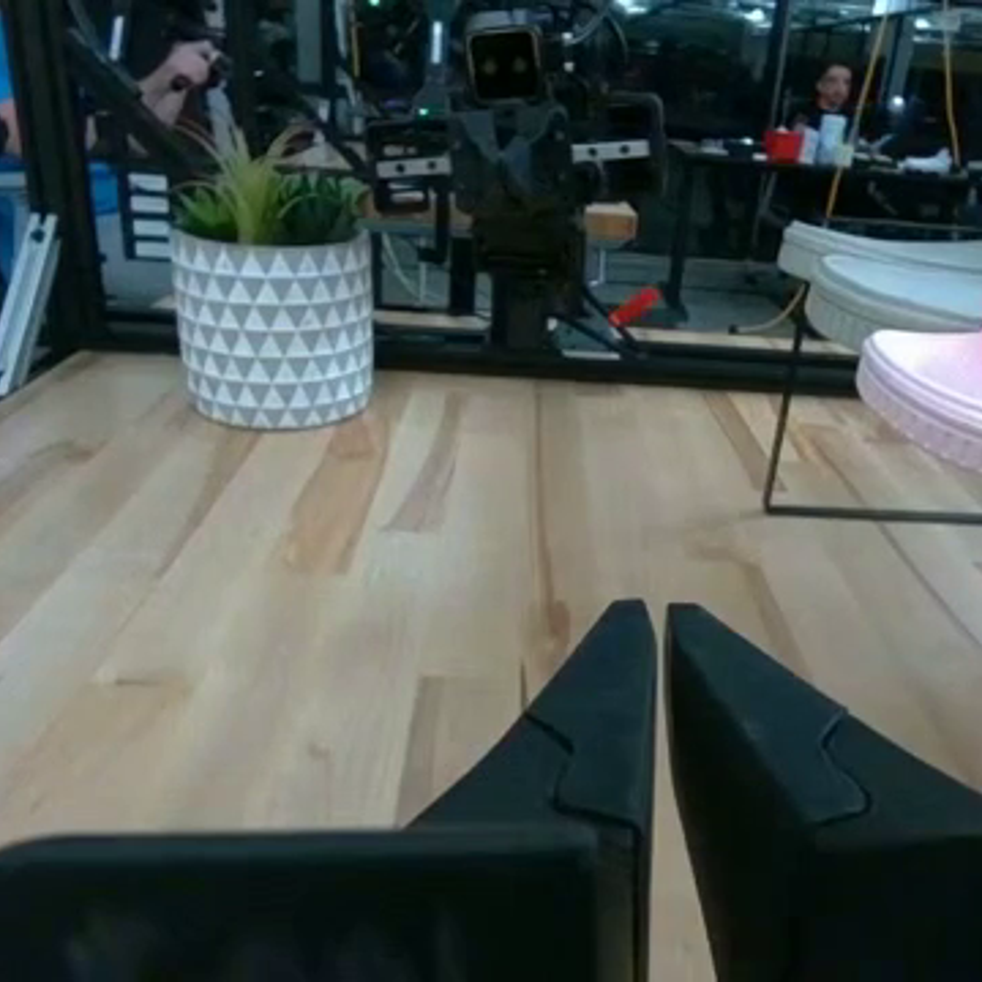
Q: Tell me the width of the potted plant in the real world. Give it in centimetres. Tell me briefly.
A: The width across the potted plant works out to 12.6 cm.
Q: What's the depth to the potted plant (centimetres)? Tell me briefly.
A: The potted plant sits 56.4 cm from the camera.
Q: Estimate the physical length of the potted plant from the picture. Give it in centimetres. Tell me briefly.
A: The actual length of the potted plant is close to 17.9 cm.
